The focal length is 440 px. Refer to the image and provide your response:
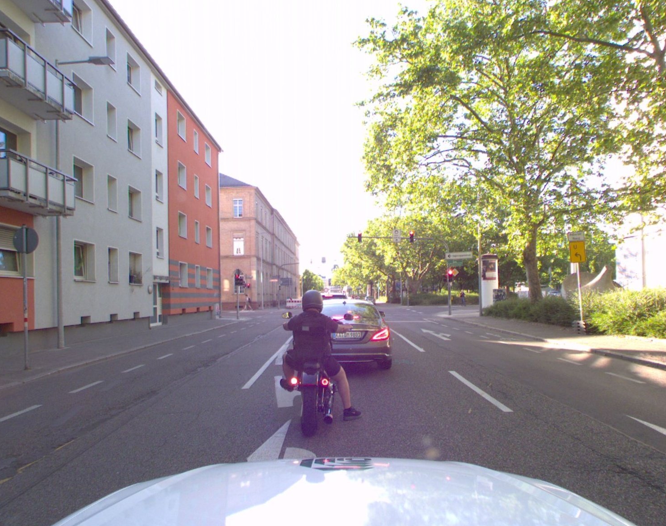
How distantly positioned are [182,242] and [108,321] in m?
8.25

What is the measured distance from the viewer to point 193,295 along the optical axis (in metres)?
25.6

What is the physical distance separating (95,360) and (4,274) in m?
3.48

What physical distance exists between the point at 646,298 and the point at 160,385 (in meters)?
13.9

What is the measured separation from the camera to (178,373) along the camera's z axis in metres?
8.92

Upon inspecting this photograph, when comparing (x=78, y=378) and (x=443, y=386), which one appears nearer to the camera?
(x=443, y=386)

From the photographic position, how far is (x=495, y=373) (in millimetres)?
8318

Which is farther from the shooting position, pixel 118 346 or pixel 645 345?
pixel 118 346

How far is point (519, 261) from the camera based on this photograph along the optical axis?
2638 cm

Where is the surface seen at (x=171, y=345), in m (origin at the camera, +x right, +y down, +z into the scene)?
(-5.50, 2.79, 14.64)

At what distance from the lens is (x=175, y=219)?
23460 millimetres

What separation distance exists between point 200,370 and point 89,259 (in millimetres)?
8750

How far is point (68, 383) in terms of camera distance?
8.16 metres

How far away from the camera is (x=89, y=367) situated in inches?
405

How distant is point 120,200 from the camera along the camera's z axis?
57.2 feet

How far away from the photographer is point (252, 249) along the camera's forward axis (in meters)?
48.8

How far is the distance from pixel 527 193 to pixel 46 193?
16.7 metres

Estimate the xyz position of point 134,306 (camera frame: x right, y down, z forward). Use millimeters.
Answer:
(-8357, 1824, 18138)

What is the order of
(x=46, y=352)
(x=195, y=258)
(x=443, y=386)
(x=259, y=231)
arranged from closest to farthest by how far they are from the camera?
(x=443, y=386)
(x=46, y=352)
(x=195, y=258)
(x=259, y=231)

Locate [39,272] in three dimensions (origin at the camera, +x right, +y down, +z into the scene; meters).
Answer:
(-8.44, 0.29, 12.45)

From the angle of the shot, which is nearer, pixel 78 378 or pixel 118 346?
pixel 78 378

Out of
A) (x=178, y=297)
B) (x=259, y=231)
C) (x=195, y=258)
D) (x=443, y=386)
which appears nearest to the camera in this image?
(x=443, y=386)

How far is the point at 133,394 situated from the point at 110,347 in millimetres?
7357
